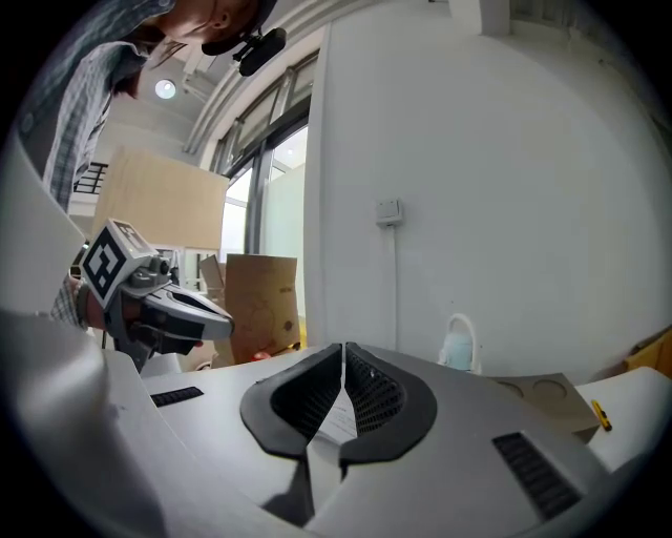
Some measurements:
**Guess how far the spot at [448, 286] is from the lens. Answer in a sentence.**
In camera coordinates, the spot at [448, 286] has a depth of 0.397 m.

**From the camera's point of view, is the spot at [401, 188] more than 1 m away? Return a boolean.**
False

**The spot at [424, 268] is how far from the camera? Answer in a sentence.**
Seen from the camera, the spot at [424, 268] lies at a depth of 0.436 m.

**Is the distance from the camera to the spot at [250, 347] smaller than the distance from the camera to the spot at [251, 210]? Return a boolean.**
True

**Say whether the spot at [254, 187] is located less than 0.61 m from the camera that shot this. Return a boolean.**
False

